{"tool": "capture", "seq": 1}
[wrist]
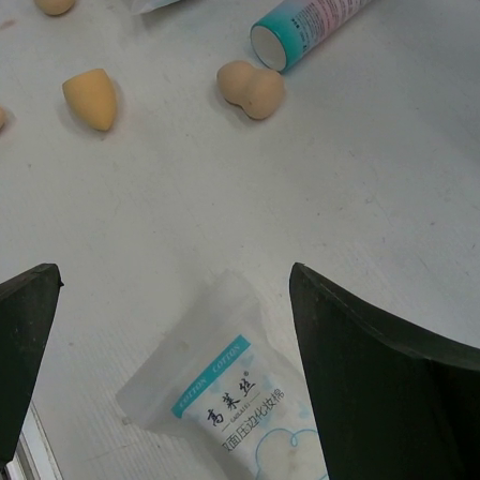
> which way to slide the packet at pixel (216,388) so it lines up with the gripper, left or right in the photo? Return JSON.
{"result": "left"}
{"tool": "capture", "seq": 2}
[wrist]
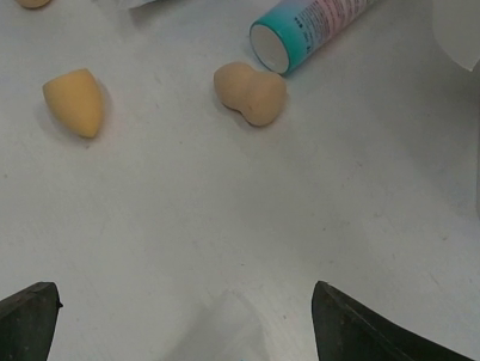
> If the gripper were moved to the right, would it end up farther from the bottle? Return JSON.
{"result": false}
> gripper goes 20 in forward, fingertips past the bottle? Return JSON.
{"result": true}
